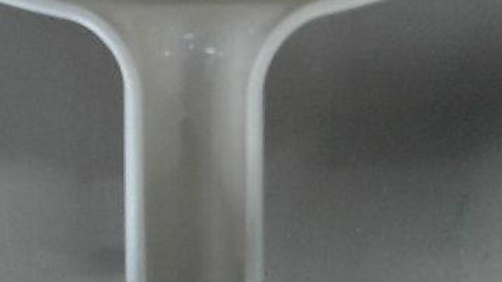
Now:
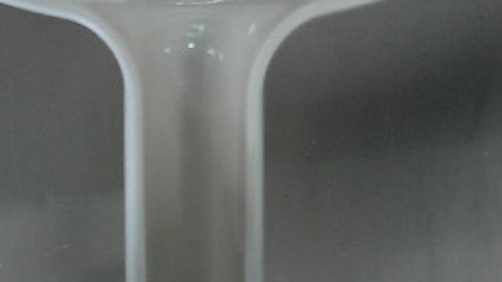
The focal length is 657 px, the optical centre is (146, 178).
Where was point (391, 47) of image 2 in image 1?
[382, 142]
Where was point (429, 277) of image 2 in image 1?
out of view
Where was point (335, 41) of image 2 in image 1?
[328, 132]
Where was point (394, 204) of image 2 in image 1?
out of view
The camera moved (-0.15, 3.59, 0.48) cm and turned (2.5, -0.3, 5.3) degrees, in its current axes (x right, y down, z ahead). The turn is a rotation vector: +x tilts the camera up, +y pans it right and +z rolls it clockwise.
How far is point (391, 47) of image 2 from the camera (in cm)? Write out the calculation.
Match in image 1: (382, 142)
Lens distortion: small
With the camera's turn undone = (382, 142) rotated by (-2.5, 0.3, -5.3) degrees = (382, 149)
Parallax in y = 149 − 47 = 102 px
Pixels from centre = 149 − 178 = -29 px
Depth = (focal length × move down − pixels from centre × move ahead) ÷ parallax = (657 × 3.59 − (-29) × 0.48) ÷ 102 = (2358.63 − (-13.92)) ÷ 102 = 2372.55 ÷ 102 = 23.3 cm
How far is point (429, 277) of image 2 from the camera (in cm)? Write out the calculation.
Match in image 1: out of view, so can't triangulate
Depth ≈ 25.1 cm
